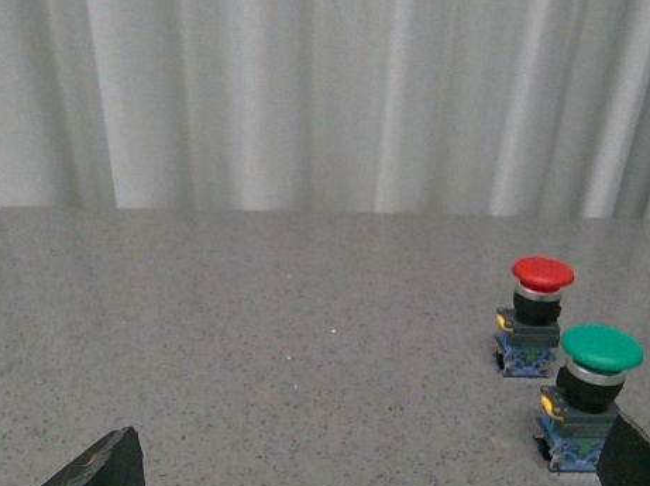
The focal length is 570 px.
[request] How far apart are the jaw tips and the green button?
A: 0.056 m
B: 0.222 m
C: 0.111 m
D: 0.444 m
[reply] B
